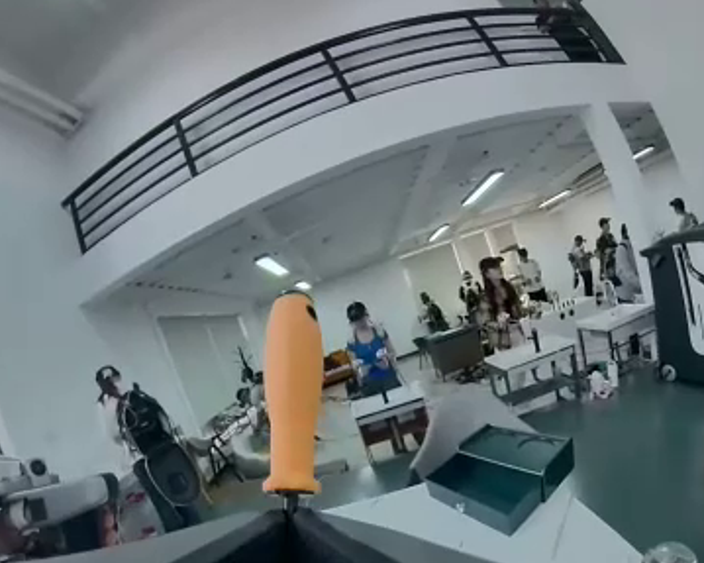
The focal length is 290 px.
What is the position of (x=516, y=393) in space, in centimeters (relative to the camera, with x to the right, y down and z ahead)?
(143.1, 86.1, 230.8)

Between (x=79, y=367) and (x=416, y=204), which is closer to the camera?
(x=79, y=367)

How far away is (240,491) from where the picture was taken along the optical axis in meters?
2.518

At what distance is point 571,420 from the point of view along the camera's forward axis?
76.90 inches

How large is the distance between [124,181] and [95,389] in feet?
6.791

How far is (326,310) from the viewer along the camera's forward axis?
5956 millimetres

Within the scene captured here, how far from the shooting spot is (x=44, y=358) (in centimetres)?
160.1

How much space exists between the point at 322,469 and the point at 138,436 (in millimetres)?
1805

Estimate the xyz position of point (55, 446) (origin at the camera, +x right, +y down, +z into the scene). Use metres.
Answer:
(-2.266, 1.121, 1.341)

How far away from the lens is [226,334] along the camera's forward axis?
5.367 m

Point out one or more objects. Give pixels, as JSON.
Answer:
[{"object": "screwdriver", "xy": [291, 387]}]

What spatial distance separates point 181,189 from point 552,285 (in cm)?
687.2

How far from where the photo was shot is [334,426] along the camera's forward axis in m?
3.942

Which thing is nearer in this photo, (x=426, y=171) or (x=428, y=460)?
(x=428, y=460)

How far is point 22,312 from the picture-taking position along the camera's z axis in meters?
1.552

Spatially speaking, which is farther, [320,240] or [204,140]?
[320,240]

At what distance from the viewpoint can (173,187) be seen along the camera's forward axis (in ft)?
8.109

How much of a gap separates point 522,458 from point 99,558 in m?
0.721
